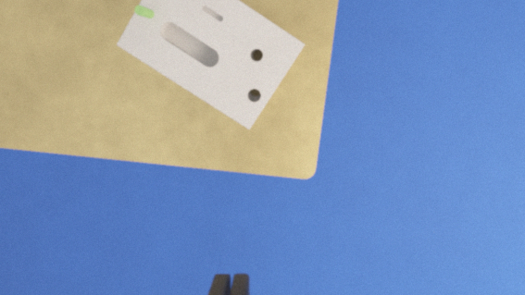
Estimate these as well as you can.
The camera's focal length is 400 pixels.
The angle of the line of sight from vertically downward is 13°.
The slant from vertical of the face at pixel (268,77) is 90°.
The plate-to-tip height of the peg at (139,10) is 0.03 m.
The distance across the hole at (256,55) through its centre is 0.01 m.
